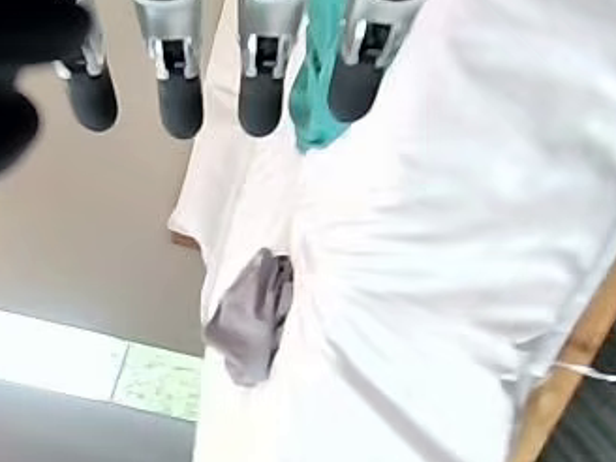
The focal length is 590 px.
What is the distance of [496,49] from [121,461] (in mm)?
1553

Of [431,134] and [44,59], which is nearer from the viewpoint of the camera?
[44,59]

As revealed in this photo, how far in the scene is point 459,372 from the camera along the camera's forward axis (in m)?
0.65

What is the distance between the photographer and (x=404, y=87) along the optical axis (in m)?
0.58

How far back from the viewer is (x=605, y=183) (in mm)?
598

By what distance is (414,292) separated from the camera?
25.31 inches

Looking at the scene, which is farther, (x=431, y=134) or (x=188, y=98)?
(x=431, y=134)

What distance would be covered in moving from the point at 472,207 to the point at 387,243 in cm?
8.5

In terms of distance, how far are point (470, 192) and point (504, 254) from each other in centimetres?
7.4

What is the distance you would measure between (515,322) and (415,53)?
0.29m

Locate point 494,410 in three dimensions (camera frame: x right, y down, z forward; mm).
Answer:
(184, 182, 662)

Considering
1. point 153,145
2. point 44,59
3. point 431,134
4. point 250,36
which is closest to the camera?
point 44,59

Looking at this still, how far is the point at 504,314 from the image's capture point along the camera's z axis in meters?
0.66

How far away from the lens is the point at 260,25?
0.14 m

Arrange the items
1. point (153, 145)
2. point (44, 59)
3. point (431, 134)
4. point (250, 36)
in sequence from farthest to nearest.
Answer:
1. point (153, 145)
2. point (431, 134)
3. point (250, 36)
4. point (44, 59)

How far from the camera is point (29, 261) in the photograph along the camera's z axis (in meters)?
1.56

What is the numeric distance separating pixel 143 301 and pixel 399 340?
3.841ft

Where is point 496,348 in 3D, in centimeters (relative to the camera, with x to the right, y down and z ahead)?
(18.8, 12.0, 66.8)

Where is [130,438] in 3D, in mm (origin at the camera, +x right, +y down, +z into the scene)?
(-526, 621, 1724)

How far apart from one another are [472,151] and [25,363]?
5.085 ft

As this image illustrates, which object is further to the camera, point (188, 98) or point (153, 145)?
point (153, 145)

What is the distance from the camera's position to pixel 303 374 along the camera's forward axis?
61.1cm

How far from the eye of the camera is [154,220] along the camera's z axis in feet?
5.10
